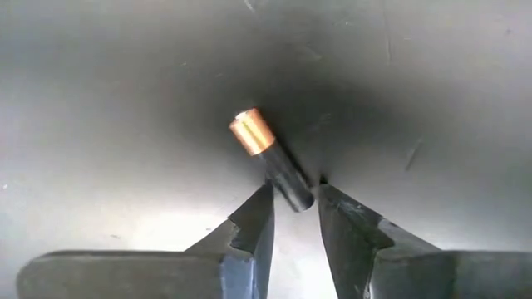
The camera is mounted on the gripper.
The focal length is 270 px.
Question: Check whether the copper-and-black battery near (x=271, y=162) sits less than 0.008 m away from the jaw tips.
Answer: no

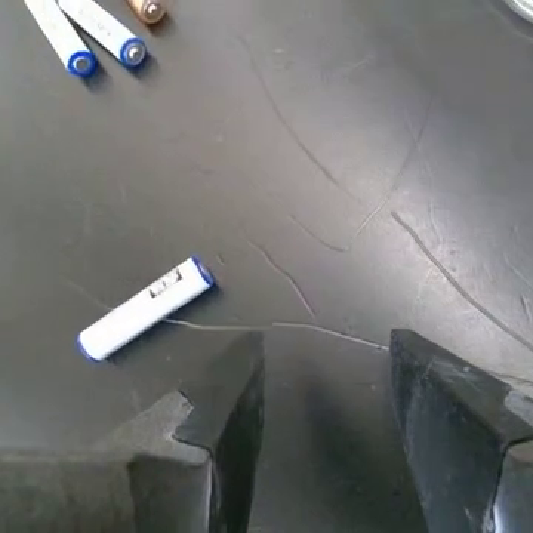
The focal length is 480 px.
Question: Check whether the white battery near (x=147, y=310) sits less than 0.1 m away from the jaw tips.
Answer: yes

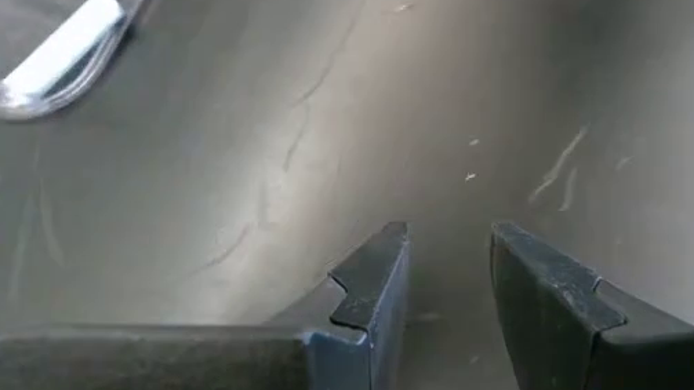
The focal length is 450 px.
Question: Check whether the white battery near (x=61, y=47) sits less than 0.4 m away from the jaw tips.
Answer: yes

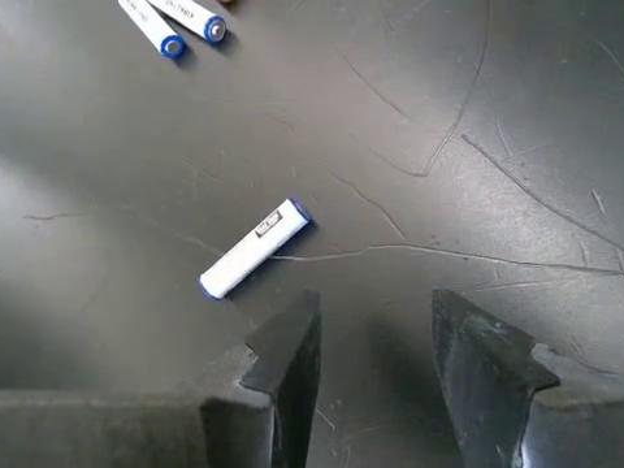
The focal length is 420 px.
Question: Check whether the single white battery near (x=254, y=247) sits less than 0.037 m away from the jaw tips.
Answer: no

